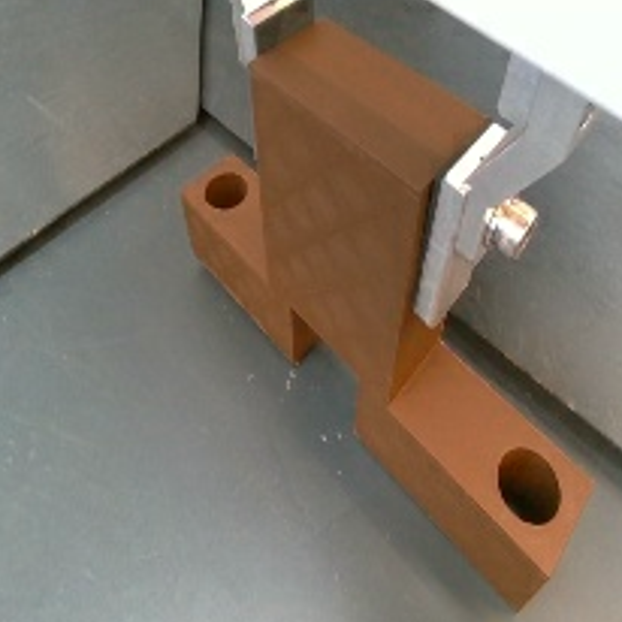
Between the surface at <306, 200> and the surface at <230, 439>, the nearer to the camera turns out to be the surface at <306, 200>.
Of the surface at <1, 427> and the surface at <345, 185>, the one with the larger depth is the surface at <1, 427>.
In camera coordinates, the surface at <34, 200> has a depth of 0.245m.
The surface at <203, 224> has a depth from the camera of 0.225m.
From the viewpoint of this photo, the surface at <191, 249> is 0.245m away.
The straight-line distance between the surface at <230, 439> and the surface at <34, 200> is 0.147m.
The real-world distance between the surface at <1, 427> and the surface at <306, 200> is approximately 0.148m.
